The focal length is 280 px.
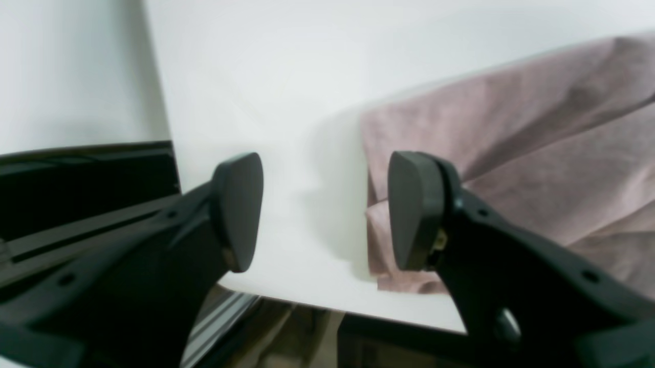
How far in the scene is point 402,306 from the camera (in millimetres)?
218

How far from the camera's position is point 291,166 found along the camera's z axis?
0.23 metres

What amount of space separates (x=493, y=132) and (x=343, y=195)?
0.366 ft

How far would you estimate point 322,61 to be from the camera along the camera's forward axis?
0.20 meters

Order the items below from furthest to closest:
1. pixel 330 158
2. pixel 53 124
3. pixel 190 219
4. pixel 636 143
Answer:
pixel 53 124 → pixel 330 158 → pixel 636 143 → pixel 190 219

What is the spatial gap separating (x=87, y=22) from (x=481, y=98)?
0.48 meters

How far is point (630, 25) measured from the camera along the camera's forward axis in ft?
0.45

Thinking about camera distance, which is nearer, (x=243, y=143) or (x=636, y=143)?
(x=636, y=143)

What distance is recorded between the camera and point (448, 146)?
18.5 centimetres

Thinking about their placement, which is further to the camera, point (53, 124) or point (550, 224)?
point (53, 124)

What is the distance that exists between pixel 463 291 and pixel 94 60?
51.0 centimetres

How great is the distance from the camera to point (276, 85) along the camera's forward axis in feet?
0.73

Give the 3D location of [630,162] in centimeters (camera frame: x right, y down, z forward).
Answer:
(16.0, -1.3, 14.6)

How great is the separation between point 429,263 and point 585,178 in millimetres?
133

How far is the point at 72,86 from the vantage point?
14.53 inches

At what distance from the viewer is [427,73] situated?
18.0 cm

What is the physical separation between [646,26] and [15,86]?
1.902ft

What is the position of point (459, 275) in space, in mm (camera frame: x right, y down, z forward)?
(37, 26, 81)

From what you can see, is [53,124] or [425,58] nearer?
[425,58]

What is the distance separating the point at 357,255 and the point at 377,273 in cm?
2.0

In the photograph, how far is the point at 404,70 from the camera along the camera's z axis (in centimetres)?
18.5

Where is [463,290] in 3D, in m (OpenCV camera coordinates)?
(0.038, 0.030, 0.080)

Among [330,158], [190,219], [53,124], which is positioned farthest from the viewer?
[53,124]
